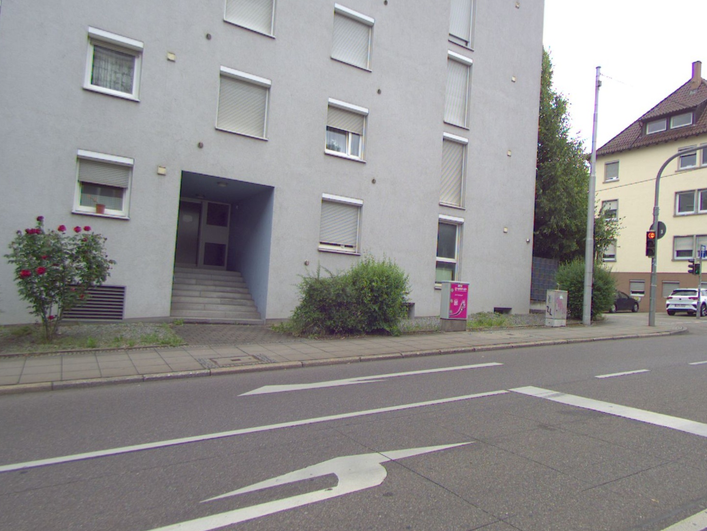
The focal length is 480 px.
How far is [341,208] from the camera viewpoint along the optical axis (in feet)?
47.7

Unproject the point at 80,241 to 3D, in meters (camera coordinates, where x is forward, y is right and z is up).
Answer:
(8.88, -5.09, 0.42)

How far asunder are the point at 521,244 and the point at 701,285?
65.4ft

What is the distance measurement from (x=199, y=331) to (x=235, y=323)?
1.59 m

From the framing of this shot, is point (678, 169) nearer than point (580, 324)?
No

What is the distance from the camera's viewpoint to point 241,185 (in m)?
13.9

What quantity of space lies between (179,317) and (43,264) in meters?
3.52

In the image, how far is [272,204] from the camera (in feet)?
43.4

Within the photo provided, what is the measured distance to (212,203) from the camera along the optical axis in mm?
18268

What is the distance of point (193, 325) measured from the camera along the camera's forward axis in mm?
11522

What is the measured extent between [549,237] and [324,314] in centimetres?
1244

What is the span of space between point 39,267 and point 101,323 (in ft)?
7.53

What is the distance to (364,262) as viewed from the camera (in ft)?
39.0

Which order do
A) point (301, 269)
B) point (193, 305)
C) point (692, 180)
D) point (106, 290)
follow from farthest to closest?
point (692, 180) > point (301, 269) > point (193, 305) > point (106, 290)

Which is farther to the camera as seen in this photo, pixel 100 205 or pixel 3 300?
pixel 100 205

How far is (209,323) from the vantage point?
11907 mm

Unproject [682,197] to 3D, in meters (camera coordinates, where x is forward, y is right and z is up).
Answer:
(35.39, 24.05, 4.76)

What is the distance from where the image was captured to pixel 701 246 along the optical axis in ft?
102

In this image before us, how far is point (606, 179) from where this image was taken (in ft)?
121

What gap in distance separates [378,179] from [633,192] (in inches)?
1101

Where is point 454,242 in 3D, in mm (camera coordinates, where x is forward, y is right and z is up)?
(16978, 3547, 772)

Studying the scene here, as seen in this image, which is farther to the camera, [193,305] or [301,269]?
[301,269]

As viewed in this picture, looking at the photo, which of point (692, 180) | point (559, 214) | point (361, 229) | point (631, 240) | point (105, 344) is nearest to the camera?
point (105, 344)
